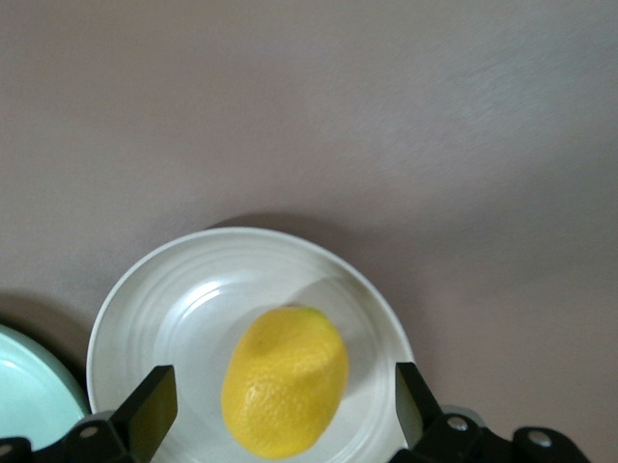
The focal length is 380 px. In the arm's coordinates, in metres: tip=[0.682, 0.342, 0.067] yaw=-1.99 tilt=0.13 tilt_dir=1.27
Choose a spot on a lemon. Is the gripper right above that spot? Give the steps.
Lemon: pixel (286, 376)
Going straight down, the gripper lands at: (296, 342)
Gap right in the picture: about -0.003 m
Gap up in the picture: about -0.012 m
Picture right, in the arm's axes = (cos(yaw), sin(yaw)) = (cos(-1.99), sin(-1.99)) = (-0.407, -0.913)
Picture up, in the arm's axes = (-sin(yaw), cos(yaw)) = (0.913, -0.407)
Move = gap right * picture right + gap up * picture up = -0.003 * (-0.407, -0.913) + (-0.012) * (0.913, -0.407) = (-0.010, 0.008) m
Goal = tip + move = (0.682, 0.342) + (-0.010, 0.008) = (0.672, 0.350) m
Distance to move = sqrt((-0.010)^2 + 0.008^2) = 0.013 m
Lined up (within 0.02 m)? 0.013 < 0.02, so yes
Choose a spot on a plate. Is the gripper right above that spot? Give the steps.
Plate: pixel (179, 311)
Going straight down, the gripper lands at: (296, 342)
Gap right in the picture: about -0.081 m
Gap up in the picture: about 0.001 m
Picture right, in the arm's axes = (cos(yaw), sin(yaw)) = (cos(-1.99), sin(-1.99)) = (-0.407, -0.913)
Picture up, in the arm's axes = (-sin(yaw), cos(yaw)) = (0.913, -0.407)
Move = gap right * picture right + gap up * picture up = -0.081 * (-0.407, -0.913) + 0.001 * (0.913, -0.407) = (0.034, 0.074) m
Goal = tip + move = (0.682, 0.342) + (0.034, 0.074) = (0.716, 0.416) m
Distance to move = sqrt(0.034^2 + 0.074^2) = 0.081 m
Lined up (within 0.02 m)? 0.081 >= 0.02, so no
